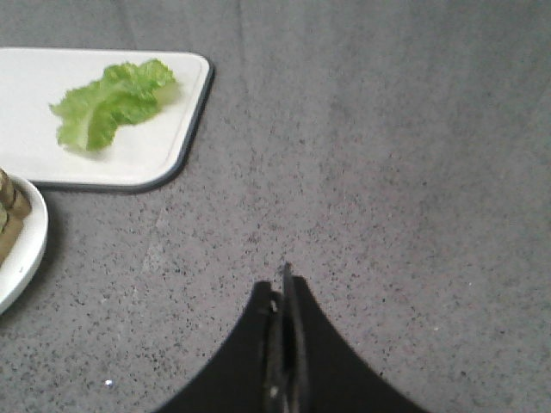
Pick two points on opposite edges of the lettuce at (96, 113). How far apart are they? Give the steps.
Actual size ≈ 13.9 cm
Edges: (57, 138), (168, 69)
Apparent size = √((168 - 57)² + (138 - 69)²) = 131 px
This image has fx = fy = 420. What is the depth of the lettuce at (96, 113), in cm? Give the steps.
Depth = focal length × actual size / apparent size = 420 × 13.9 / 131 = 44.6 cm
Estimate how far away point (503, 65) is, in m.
0.52
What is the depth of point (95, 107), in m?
0.44
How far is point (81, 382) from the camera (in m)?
0.28
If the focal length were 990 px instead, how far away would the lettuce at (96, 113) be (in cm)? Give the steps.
Depth = focal length × actual size / apparent size = 990 × 13.9 / 131 = 105.0 cm
